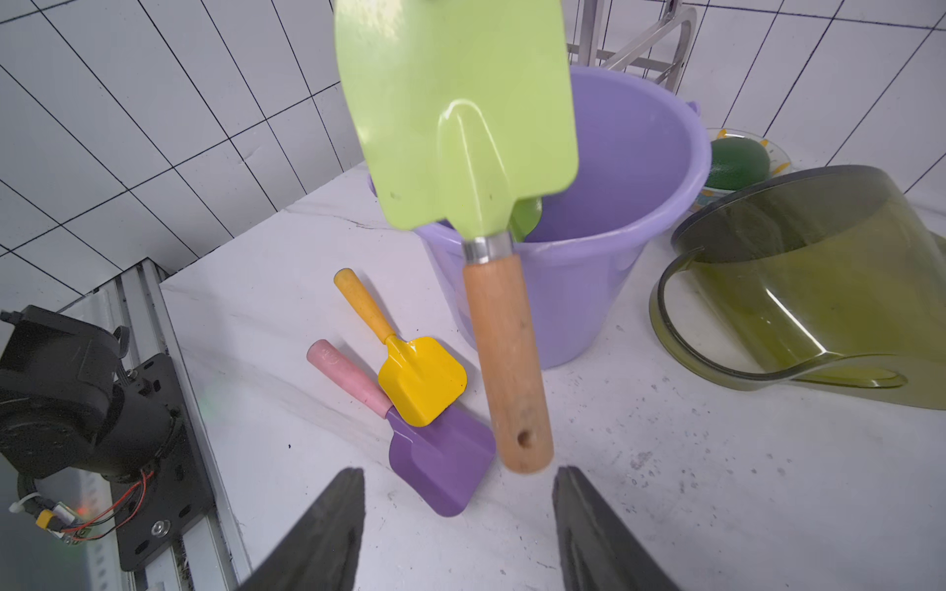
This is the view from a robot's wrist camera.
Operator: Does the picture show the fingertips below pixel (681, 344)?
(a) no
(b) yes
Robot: (b)
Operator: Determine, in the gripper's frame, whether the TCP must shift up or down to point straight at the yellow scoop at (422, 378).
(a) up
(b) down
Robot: (b)
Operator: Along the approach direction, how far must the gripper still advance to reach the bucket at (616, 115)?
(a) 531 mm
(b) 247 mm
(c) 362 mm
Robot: (b)
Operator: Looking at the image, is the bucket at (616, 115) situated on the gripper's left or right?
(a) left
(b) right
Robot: (b)
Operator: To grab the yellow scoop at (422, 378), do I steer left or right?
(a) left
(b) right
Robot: (a)
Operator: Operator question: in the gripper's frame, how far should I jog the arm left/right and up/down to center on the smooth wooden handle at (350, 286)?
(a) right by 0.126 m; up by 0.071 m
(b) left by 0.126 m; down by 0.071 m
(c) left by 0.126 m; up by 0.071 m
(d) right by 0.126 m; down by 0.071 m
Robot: (b)
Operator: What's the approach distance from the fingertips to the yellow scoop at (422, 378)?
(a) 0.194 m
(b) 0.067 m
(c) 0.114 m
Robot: (a)
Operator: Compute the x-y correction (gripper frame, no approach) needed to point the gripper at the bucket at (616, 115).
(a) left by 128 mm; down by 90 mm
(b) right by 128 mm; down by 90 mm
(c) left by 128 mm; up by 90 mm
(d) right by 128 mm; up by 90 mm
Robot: (d)
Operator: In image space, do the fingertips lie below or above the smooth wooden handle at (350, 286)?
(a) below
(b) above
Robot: (a)
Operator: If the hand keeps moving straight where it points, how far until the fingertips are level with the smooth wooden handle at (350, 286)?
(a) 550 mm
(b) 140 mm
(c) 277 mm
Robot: (c)
